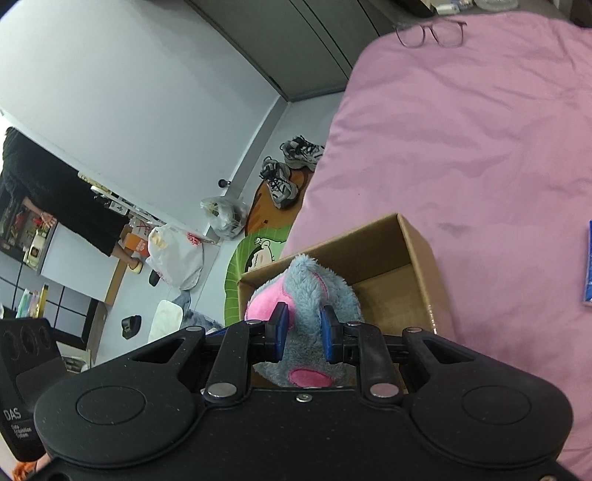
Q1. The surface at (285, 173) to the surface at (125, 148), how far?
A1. 0.705m

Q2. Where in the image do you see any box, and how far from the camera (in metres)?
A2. (414, 266), 0.159m

